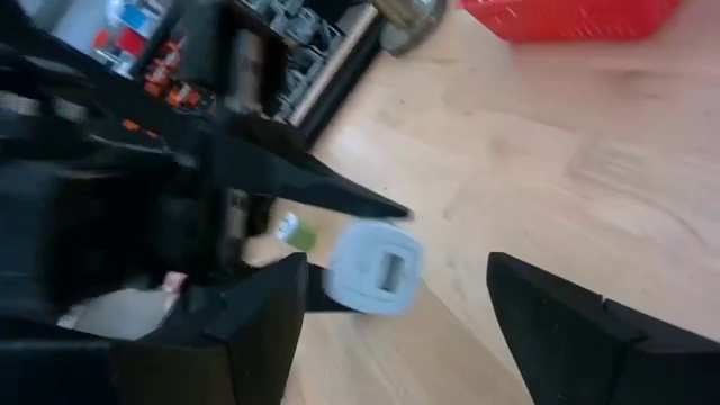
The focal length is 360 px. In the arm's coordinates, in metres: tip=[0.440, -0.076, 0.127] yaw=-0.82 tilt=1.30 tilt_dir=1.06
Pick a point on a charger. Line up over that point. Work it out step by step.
Charger: at (378, 269)
Where the gripper would land: (583, 374)
Offset right in the image ≈ -0.010 m
Offset up in the image ≈ 0.005 m
Image right, in the arm's axes = (cos(yaw), sin(yaw)) = (cos(-0.82), sin(-0.82)) = (0.682, -0.731)
Image up, in the arm's axes = (-sin(yaw), cos(yaw)) = (0.731, 0.682)
Move = offset right × image right + offset up × image up = -0.010 × (0.682, -0.731) + 0.005 × (0.731, 0.682) = (-0.003, 0.011) m
New position = tip + move = (0.440, -0.076) + (-0.003, 0.011) = (0.437, -0.065) m
Length of the move = √((-0.003)² + 0.011²) = 0.011 m
Lined up before the move (within 0.02 m)? 0.011 < 0.02, so yes
